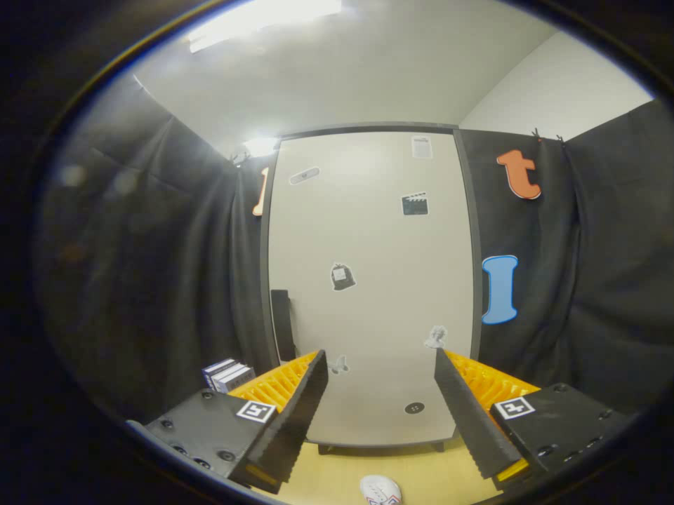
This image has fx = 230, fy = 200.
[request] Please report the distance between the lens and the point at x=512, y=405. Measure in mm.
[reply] 49
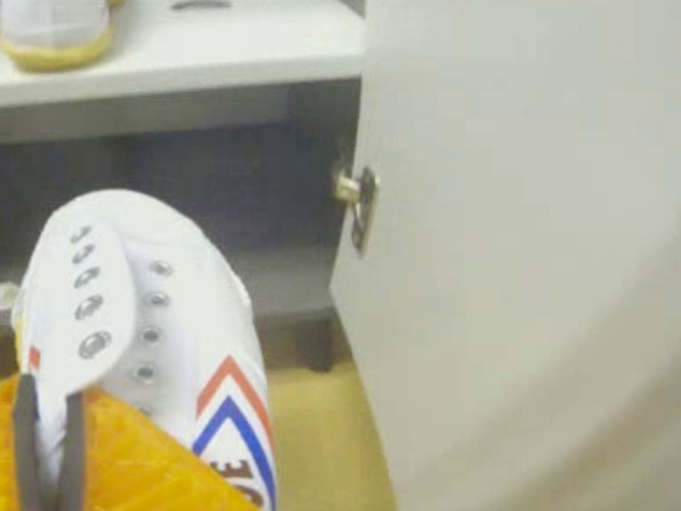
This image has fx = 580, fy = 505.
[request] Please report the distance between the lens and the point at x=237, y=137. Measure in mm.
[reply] 583
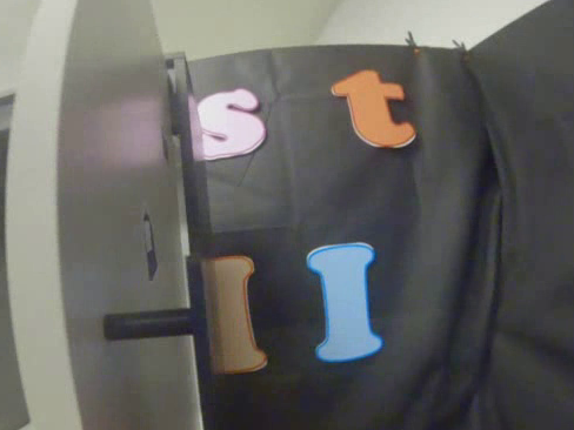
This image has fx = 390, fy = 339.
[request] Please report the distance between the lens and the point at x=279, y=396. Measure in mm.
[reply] 820
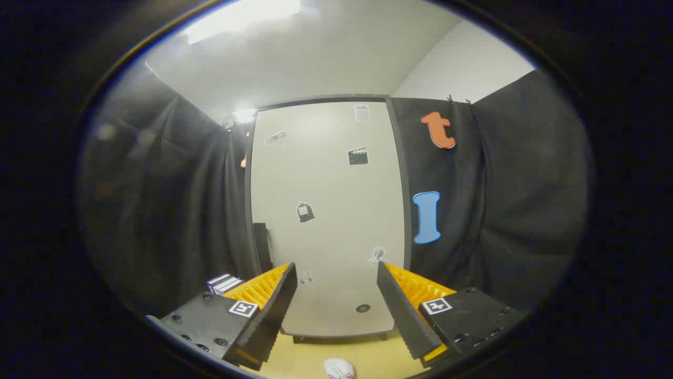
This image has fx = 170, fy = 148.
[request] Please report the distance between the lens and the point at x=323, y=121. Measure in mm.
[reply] 387
